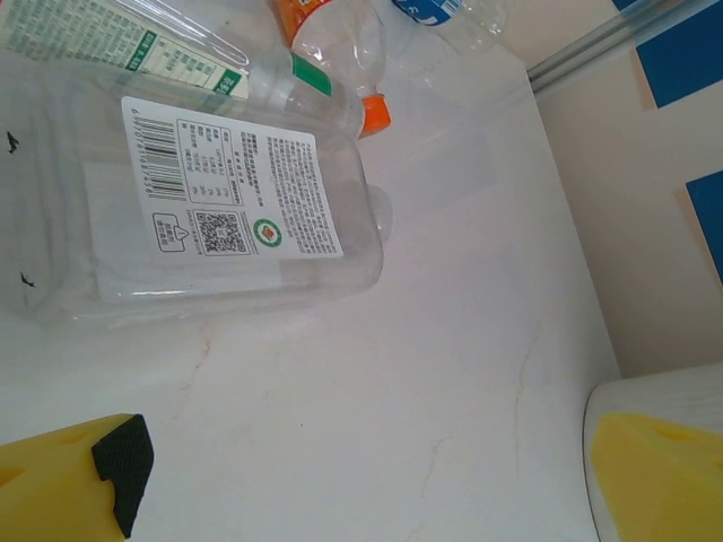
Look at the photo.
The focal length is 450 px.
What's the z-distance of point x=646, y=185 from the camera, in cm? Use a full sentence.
The depth of point x=646, y=185 is 61.5 centimeters.
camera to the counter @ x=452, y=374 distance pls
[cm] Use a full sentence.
Along the camera's viewing axis, the counter @ x=452, y=374 is 31.6 centimeters out.
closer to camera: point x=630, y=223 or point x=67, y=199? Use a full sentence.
Of point x=630, y=223 and point x=67, y=199, nearest the camera position is point x=67, y=199.
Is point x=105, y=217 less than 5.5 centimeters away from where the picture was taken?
No.
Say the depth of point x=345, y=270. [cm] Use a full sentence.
The camera sees point x=345, y=270 at a depth of 19.6 centimeters.
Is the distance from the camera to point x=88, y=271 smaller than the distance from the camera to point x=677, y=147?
Yes.
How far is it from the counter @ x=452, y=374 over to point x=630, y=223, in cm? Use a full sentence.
The real-world distance between the counter @ x=452, y=374 and point x=630, y=223 is approximately 47.0 centimeters.
